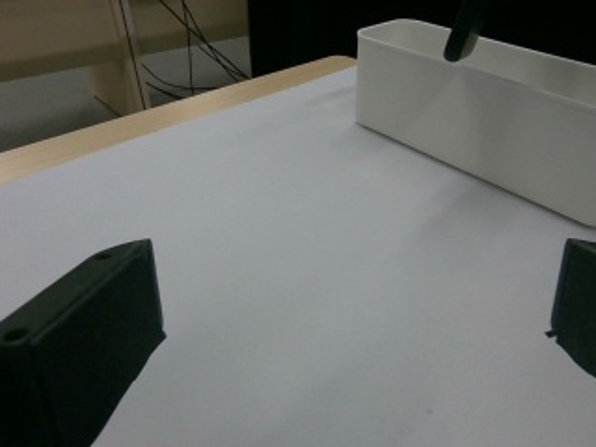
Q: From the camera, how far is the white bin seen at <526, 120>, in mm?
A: Around 306 millimeters
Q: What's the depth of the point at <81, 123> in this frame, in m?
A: Around 1.848 meters
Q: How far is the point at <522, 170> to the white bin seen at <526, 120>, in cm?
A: Around 4.4 centimeters
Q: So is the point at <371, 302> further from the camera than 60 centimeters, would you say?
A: No
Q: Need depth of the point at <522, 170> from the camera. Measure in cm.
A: Around 32.8 centimeters
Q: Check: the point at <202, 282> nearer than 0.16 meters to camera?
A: No
